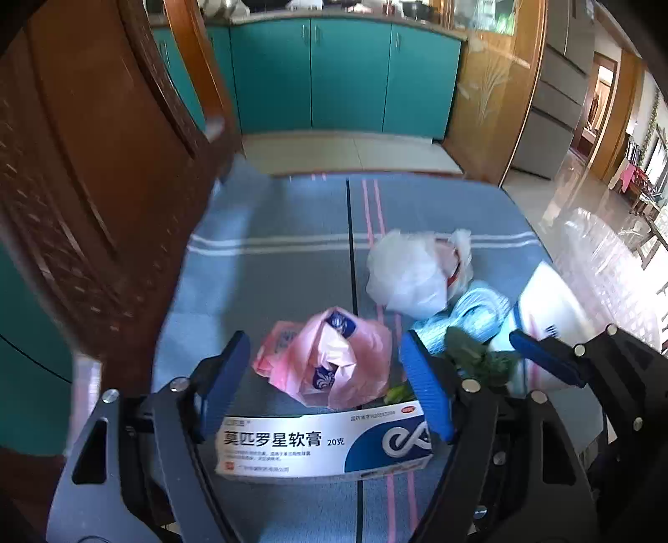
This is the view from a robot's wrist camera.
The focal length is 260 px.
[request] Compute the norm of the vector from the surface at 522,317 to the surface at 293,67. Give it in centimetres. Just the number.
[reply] 144.7
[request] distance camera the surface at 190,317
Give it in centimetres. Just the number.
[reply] 20.2
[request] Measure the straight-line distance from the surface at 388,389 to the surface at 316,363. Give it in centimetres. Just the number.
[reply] 6.3
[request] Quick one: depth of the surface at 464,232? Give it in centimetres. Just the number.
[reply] 20.8
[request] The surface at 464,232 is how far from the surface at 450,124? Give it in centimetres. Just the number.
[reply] 152.5
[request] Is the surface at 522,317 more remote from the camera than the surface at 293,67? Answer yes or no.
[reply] No.
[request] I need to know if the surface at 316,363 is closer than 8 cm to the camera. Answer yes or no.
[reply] No.
